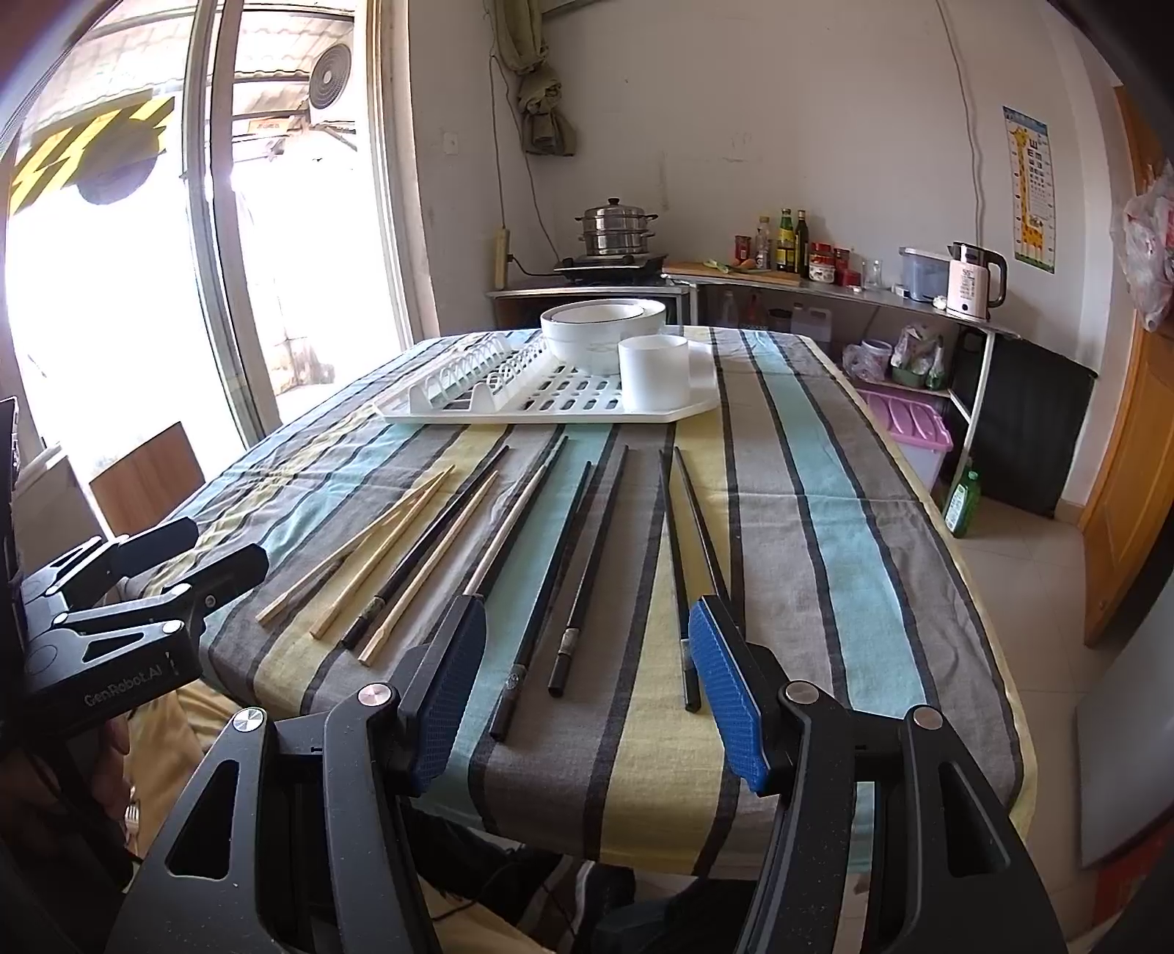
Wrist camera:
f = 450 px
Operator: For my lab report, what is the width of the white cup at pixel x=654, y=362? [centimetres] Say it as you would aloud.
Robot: Six centimetres.
